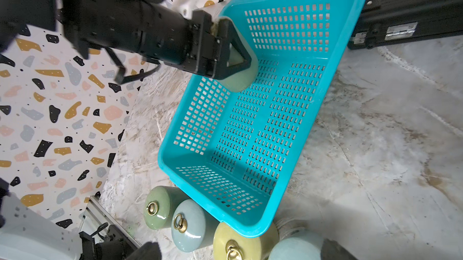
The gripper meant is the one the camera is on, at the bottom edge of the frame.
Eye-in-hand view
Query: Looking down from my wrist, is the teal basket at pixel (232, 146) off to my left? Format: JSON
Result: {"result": true}
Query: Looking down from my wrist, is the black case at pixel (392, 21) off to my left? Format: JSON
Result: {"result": false}
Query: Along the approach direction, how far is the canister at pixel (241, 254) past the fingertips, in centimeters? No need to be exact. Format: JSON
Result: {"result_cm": 8}
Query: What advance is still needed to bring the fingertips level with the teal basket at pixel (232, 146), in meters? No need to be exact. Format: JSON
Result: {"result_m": 0.29}
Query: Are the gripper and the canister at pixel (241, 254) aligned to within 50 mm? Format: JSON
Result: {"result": false}
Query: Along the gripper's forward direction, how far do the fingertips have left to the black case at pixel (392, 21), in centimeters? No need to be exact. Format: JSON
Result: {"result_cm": 24}
